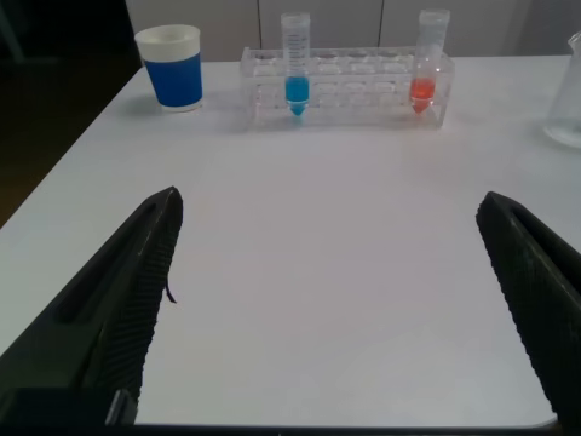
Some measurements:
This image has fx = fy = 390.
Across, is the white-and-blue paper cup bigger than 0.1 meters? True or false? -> false
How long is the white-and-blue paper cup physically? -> 0.105 meters
